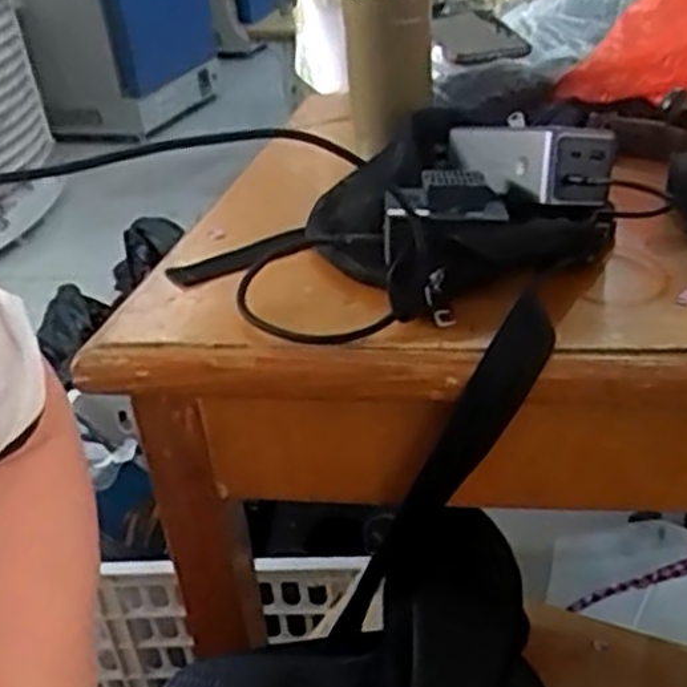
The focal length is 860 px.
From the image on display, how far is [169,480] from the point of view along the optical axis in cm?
56.5

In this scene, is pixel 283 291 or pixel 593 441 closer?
pixel 593 441

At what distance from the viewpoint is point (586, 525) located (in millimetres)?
1088

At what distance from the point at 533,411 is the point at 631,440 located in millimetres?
61

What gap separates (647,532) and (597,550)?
75 mm

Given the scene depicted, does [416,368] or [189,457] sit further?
[189,457]

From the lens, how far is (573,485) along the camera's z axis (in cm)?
50.5

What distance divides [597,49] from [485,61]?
0.097 meters

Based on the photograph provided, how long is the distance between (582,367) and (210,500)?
0.255m

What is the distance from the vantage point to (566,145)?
0.538m

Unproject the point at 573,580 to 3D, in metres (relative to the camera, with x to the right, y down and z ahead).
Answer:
(0.299, 0.308, 1.082)

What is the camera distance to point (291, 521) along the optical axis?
0.881 metres

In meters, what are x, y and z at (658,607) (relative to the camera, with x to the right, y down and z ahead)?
(0.342, 0.287, 0.894)

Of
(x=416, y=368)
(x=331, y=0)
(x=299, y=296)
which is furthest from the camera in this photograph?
(x=331, y=0)

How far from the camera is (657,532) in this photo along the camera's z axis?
1.019 metres

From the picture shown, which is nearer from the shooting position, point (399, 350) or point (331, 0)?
point (399, 350)

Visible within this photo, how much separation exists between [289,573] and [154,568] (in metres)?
0.127

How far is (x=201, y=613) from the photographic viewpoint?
23.72 inches

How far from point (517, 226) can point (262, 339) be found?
6.38 inches

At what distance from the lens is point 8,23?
242.8 cm

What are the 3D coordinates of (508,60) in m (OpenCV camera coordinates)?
(0.149, -0.250, 0.796)

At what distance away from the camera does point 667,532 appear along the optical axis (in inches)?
39.75

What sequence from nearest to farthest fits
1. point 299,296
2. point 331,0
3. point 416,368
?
point 416,368
point 299,296
point 331,0
